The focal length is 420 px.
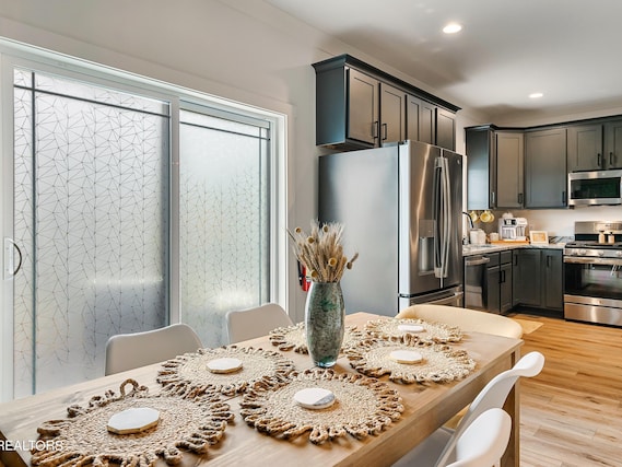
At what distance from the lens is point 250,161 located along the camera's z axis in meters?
3.04

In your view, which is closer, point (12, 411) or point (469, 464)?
point (469, 464)

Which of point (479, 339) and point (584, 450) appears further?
point (584, 450)

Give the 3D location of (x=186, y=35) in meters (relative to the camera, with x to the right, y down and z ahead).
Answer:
(-0.73, -1.16, 2.49)

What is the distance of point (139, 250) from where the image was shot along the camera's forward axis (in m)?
2.42

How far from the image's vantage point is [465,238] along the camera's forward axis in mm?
5373

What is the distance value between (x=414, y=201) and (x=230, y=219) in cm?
130

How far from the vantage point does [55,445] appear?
85 cm

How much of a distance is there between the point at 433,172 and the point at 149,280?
83.5 inches

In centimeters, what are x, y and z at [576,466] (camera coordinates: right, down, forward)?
(126, 111, 200)

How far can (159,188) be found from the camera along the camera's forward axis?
2.50 metres

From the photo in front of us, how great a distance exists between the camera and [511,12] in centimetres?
292

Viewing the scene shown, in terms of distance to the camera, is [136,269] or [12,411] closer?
[12,411]

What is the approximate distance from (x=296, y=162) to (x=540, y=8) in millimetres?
1973

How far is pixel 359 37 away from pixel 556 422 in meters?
3.02

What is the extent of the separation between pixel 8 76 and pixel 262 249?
5.90 feet

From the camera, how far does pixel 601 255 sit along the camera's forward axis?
15.7 ft

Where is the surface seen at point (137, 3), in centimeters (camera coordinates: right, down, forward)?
(-92, -122, 226)

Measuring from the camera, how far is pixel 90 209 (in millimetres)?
2218

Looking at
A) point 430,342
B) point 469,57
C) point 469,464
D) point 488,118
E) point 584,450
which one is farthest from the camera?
point 488,118

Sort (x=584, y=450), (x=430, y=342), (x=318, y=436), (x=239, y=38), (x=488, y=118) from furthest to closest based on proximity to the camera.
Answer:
(x=488, y=118)
(x=239, y=38)
(x=584, y=450)
(x=430, y=342)
(x=318, y=436)

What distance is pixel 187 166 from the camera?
8.69ft

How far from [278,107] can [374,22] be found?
3.18 ft
